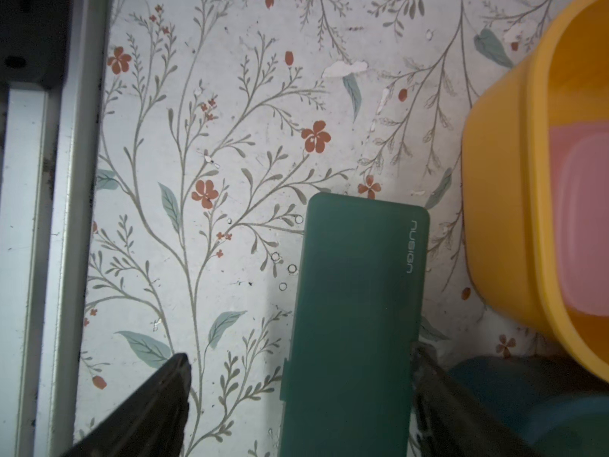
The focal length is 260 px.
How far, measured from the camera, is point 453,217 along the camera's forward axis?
0.173 meters

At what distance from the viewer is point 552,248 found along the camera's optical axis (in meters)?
0.107

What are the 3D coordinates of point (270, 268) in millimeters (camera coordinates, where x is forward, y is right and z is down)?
(160, -21, 23)

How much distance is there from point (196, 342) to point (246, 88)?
0.495ft

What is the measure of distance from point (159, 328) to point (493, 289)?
197mm

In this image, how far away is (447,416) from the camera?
7.6 cm

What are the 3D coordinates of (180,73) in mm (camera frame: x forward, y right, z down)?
(158, -79, -91)

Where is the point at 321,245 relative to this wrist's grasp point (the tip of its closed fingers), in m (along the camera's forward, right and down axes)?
(0.042, 0.010, -0.041)

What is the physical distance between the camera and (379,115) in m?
0.168

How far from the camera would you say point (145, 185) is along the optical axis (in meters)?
0.155

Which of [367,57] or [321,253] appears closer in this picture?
[321,253]

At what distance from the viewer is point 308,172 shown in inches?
6.43

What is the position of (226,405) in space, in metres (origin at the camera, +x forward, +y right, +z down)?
(0.157, -0.048, 0.101)

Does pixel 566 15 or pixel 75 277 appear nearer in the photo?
pixel 566 15

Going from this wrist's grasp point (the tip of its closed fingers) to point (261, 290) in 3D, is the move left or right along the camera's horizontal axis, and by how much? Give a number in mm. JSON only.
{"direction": "left", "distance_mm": 26}

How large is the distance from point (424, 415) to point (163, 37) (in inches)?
8.92

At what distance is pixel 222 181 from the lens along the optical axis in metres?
0.159

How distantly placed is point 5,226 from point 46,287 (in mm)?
41

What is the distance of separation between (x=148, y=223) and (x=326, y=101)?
0.133 m

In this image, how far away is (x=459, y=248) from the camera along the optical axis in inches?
6.79

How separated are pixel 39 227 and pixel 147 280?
7.0cm

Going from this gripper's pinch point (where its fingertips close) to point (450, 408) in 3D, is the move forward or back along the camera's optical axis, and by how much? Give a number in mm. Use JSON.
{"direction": "back", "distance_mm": 22}

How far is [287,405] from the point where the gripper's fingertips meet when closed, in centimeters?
5.4

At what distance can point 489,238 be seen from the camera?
14.4cm

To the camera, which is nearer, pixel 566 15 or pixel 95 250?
pixel 566 15
